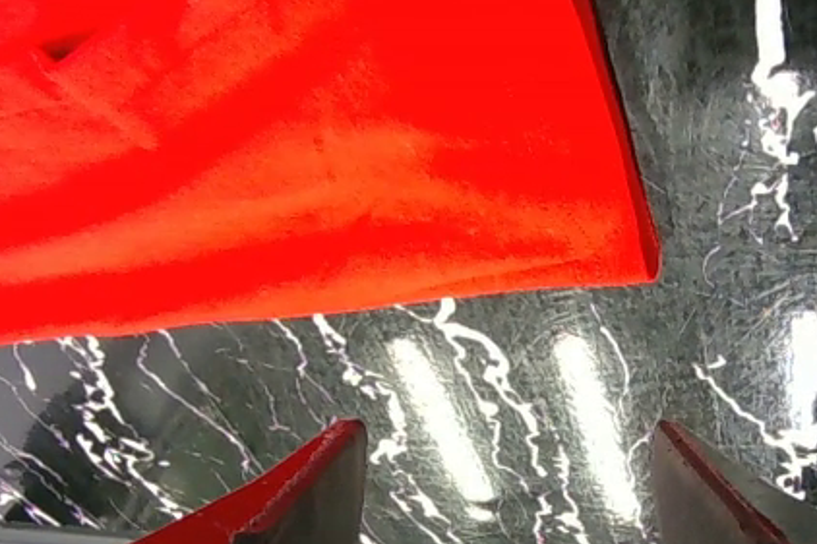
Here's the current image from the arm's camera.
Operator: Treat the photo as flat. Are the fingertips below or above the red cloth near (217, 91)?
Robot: Below
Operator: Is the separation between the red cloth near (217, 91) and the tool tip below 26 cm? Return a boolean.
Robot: True
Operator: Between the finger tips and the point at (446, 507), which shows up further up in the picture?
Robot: The finger tips
